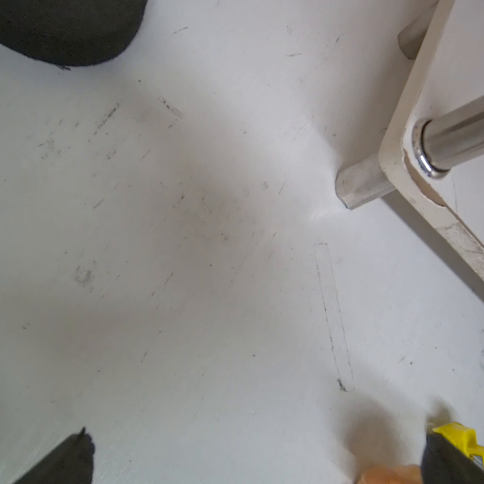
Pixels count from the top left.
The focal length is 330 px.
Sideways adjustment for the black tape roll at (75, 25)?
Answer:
Left 0.080 meters
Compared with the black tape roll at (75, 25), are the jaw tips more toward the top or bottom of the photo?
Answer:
Bottom
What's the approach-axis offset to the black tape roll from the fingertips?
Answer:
About 0.112 meters
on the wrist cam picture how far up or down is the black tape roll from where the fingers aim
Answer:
Up 0.110 meters
